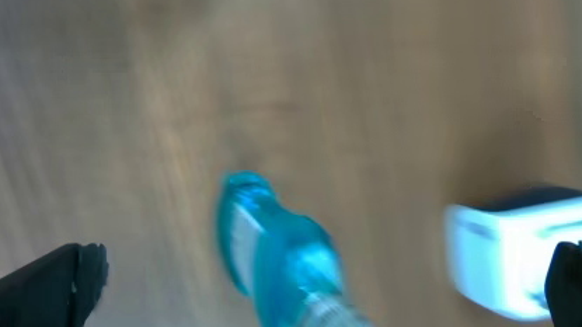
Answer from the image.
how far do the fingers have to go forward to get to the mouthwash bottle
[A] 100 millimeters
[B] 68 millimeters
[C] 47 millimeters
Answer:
A
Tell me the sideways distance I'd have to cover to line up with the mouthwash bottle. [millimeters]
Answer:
19 millimeters left.
